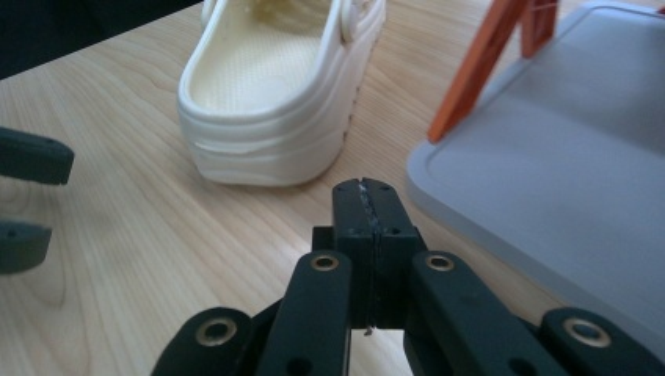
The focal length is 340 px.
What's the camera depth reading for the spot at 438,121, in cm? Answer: 17.6 centimeters
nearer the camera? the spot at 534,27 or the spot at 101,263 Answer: the spot at 101,263
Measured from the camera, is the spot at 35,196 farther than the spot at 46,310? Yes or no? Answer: yes
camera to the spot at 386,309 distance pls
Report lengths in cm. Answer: 7.9 centimeters
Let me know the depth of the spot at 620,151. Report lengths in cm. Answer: 17.0 centimeters
